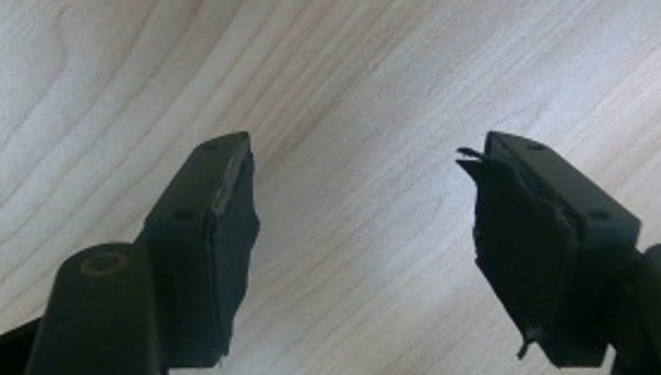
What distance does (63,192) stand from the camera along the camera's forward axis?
0.174 metres

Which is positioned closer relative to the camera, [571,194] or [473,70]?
[571,194]

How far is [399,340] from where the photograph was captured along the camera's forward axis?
185mm

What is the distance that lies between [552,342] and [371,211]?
0.327 feet

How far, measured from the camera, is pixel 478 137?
0.587 ft

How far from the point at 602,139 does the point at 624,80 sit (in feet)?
0.072

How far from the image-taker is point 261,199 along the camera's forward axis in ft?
0.582

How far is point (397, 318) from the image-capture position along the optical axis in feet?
0.604

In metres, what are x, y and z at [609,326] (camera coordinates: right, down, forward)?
(0.044, 0.022, 0.080)

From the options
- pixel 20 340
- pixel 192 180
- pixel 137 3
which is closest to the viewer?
pixel 20 340

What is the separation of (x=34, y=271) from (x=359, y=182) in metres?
0.115

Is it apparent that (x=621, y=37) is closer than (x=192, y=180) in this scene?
No

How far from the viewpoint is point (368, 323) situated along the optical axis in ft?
0.603

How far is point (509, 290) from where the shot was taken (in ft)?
0.324

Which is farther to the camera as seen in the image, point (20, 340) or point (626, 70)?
point (626, 70)

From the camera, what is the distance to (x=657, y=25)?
17.8 centimetres

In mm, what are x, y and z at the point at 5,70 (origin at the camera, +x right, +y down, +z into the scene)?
(-106, -38, 169)

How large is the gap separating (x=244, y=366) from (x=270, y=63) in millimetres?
106

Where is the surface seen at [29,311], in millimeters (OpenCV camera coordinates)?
(-103, 43, 177)

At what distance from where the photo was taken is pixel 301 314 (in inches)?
7.17

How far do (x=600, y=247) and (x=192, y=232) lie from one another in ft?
0.200

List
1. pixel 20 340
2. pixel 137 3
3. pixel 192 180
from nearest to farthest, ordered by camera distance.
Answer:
pixel 20 340
pixel 192 180
pixel 137 3

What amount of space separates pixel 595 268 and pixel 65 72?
165 mm
